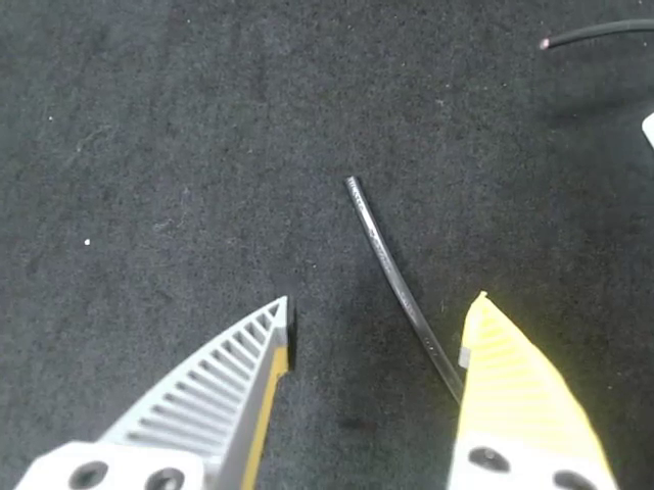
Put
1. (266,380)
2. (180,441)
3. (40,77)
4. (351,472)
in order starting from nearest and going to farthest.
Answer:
(180,441)
(266,380)
(351,472)
(40,77)

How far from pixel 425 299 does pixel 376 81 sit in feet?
0.266

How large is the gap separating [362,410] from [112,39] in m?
0.164

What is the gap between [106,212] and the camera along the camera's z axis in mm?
168

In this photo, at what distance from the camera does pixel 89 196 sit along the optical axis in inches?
6.66

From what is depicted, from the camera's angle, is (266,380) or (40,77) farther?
(40,77)

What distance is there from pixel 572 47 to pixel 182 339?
0.174 metres

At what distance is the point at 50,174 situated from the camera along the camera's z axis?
0.171m

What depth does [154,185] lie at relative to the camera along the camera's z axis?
0.553 feet

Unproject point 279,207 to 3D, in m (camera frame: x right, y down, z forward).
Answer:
(-0.013, -0.011, 0.166)

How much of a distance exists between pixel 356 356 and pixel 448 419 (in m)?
0.036

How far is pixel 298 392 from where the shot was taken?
0.513 ft

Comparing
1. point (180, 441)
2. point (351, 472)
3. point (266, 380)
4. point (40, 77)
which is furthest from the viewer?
point (40, 77)

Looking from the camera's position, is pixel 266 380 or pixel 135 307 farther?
pixel 135 307

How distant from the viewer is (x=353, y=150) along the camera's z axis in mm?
168

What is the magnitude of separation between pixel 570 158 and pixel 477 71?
1.78 inches

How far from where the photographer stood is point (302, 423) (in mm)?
155

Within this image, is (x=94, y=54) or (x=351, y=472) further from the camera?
(x=94, y=54)

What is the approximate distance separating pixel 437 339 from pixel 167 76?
137 millimetres

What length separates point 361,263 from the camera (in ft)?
0.530

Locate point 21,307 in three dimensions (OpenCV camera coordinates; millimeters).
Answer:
(-104, 24, 164)

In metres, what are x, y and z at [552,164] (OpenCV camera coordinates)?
(0.083, -0.026, 0.164)

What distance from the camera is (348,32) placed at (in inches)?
6.86
